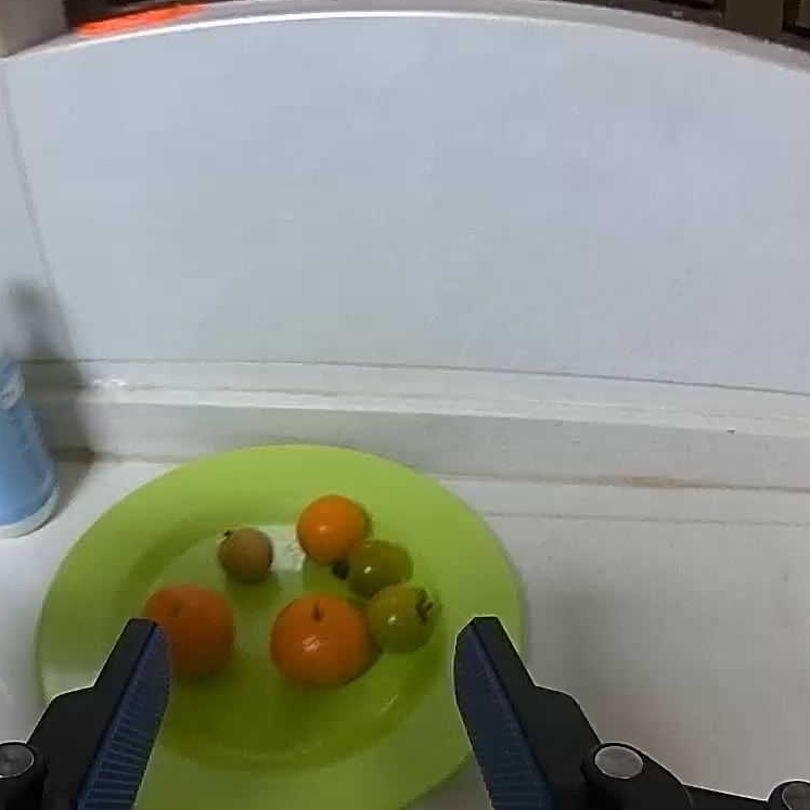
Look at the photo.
Consider two statements: the green tomato at (x=401, y=614) is to the right of the smaller orange fruit at (x=196, y=624), and the green tomato at (x=401, y=614) is to the left of the smaller orange fruit at (x=196, y=624). Which statement fails, the first claim or the second claim?
the second claim
For a viewer looking at a mirror reflection of this photo, which item sits on the left-hand side, the smaller orange fruit at (x=196, y=624) or the green tomato at (x=401, y=614)?
the green tomato
